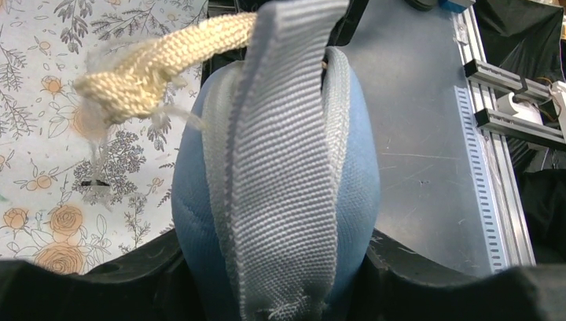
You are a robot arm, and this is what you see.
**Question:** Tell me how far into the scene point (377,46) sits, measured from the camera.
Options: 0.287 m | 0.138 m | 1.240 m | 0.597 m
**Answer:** 0.597 m

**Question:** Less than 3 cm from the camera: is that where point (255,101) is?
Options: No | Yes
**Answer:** No

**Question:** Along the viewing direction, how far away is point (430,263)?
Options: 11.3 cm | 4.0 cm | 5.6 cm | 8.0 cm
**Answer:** 8.0 cm

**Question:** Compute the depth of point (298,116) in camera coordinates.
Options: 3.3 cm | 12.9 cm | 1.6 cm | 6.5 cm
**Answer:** 6.5 cm

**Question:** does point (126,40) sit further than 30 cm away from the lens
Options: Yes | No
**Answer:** Yes

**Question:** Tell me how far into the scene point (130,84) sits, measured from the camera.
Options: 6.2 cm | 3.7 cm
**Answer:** 6.2 cm

